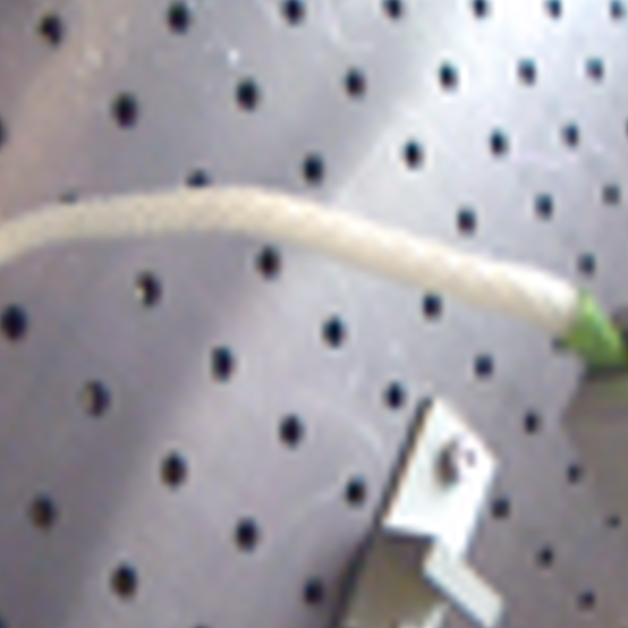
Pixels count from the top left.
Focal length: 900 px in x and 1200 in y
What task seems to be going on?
It may be cable or rope handling, though no hand or gripper is seen holding anything.
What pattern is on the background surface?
It has regular rows of small dark round holes.
If I'm looking through this camera, how far away is the surface at <445, 29>? No need to be exact.
Depth: 28cm.
I'd like the distance from the camera to the surface at <547, 4>. No need to be exact.
It's about 31cm away.
Along the viewing direction, how far away is the grey clip at <420, 598>? No need to be exact.
25cm, roughly.
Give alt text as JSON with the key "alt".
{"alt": "Blurry close-up of a cream-coloured cord with a green end across a grey perforated board, above a pale metal bracket"}
